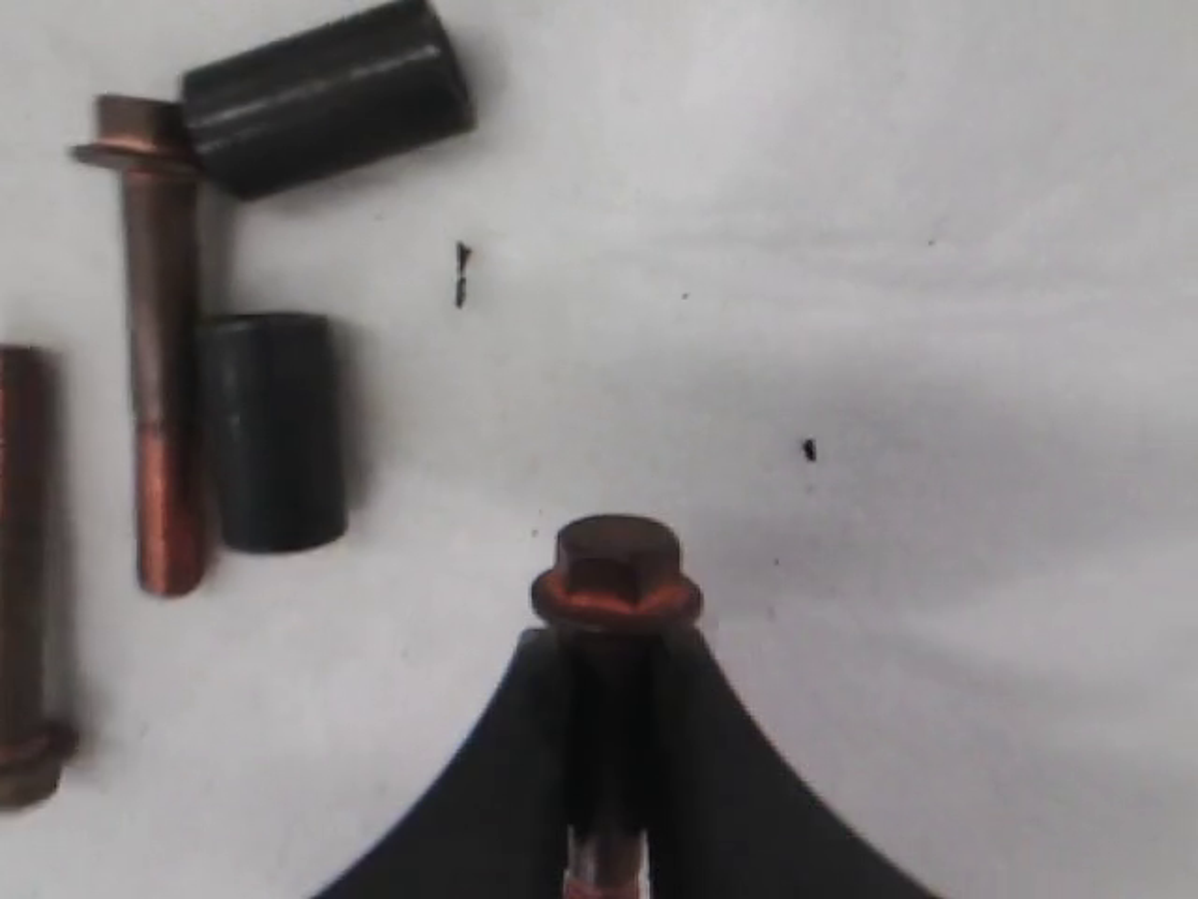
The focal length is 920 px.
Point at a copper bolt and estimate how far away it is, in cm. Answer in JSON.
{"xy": [143, 145], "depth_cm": 12.2}
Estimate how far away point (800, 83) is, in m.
0.133
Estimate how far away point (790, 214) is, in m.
0.138
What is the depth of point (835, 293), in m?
0.141
